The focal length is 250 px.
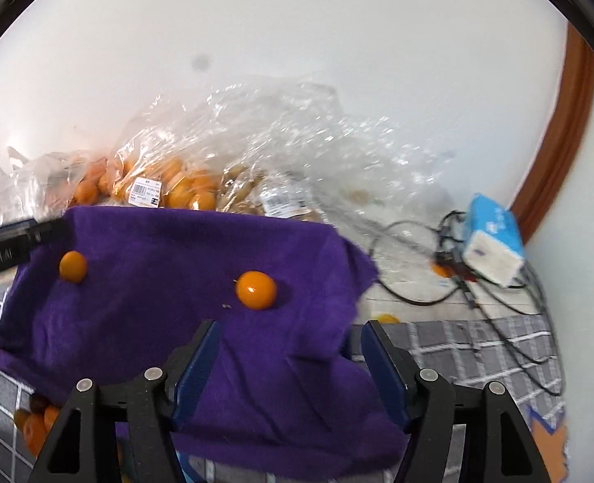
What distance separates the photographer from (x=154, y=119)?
267 millimetres

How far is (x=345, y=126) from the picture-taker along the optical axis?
26.7cm

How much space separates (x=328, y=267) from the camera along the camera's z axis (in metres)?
0.22

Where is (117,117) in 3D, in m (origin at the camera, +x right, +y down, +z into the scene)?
(-0.288, -0.208, 0.299)

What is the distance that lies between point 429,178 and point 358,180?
98 mm

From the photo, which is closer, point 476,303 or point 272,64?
point 476,303

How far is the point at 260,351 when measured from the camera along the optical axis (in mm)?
179

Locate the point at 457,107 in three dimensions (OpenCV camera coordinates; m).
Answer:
(0.238, -0.204, 0.284)

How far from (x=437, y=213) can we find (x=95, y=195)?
0.54 metres

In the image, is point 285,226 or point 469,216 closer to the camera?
point 285,226

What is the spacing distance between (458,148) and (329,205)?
0.26 meters

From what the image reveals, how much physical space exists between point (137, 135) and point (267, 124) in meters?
0.18

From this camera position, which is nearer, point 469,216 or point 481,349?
point 481,349

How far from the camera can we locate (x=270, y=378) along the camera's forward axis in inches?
6.49

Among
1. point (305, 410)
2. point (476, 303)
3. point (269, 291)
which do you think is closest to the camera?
point (305, 410)

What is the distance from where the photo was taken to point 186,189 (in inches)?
11.00

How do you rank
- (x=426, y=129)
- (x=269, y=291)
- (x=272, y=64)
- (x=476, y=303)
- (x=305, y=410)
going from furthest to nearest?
(x=426, y=129) > (x=272, y=64) > (x=476, y=303) > (x=269, y=291) > (x=305, y=410)

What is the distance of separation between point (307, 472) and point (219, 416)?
7.2 centimetres

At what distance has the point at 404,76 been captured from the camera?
26.8 centimetres

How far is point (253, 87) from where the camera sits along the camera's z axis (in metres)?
0.28

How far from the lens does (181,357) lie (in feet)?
0.25

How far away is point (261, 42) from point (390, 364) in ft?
1.15

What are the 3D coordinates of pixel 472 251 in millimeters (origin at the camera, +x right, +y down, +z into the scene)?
(232, 9, 277)
